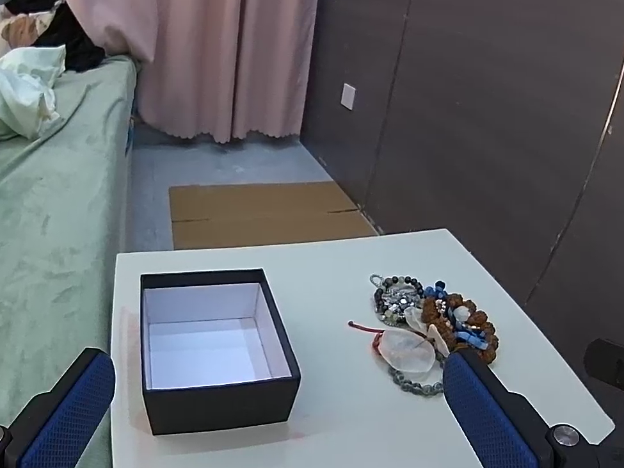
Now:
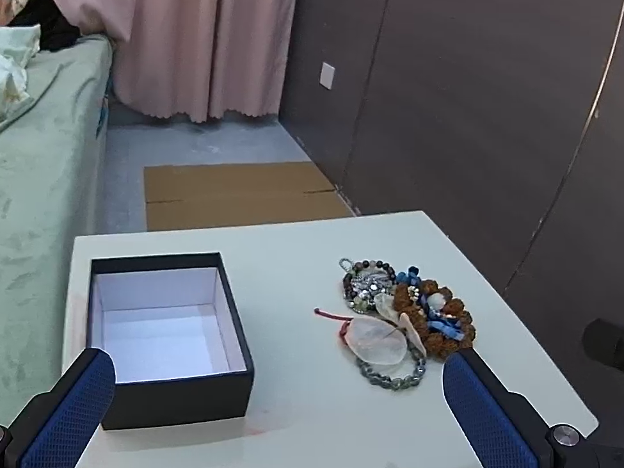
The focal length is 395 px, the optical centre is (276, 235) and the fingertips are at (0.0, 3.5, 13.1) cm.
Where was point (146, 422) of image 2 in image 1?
[192, 426]
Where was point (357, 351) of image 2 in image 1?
[390, 360]
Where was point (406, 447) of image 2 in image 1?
[434, 450]
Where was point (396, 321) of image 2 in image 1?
[425, 332]
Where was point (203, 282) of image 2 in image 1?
[245, 297]
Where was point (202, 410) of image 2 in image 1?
[246, 415]
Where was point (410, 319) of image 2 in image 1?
[438, 330]
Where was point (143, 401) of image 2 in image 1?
[187, 406]
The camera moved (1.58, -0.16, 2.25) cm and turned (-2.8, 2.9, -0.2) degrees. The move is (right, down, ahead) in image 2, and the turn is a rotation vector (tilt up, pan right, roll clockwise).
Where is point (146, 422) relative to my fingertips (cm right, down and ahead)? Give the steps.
In image 1: (192, 426)
Lens distortion: too large to triangulate
Estimated depth: about 22.8 cm
Right of the camera: about -8.5 cm
Down from the camera: about 12.2 cm
From the fingertips = (right, down, depth) - fingertips = (-8.5, 12.2, 22.8) - (0.0, 3.5, 13.1) = (-8.5, 8.7, 9.7) cm
Is that point where the fingertips would close? no
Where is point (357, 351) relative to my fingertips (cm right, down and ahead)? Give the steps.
In image 1: (390, 360)
Lens distortion: too large to triangulate
Estimated depth: about 30.9 cm
Right of the camera: about 6.6 cm
Down from the camera: about 9.5 cm
From the fingertips = (right, down, depth) - fingertips = (6.6, 9.5, 30.9) - (0.0, 3.5, 13.1) = (6.6, 6.0, 17.8) cm
Is that point where the fingertips would close? no
